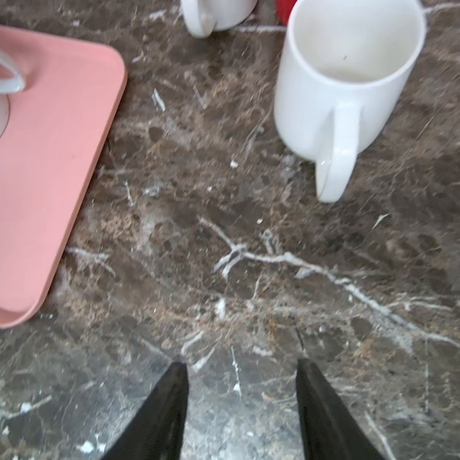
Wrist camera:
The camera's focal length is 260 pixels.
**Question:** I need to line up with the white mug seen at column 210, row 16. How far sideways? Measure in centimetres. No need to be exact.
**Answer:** 3 cm left

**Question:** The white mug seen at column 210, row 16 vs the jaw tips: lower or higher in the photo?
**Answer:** higher

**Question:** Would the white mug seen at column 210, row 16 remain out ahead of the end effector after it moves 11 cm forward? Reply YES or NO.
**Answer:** YES

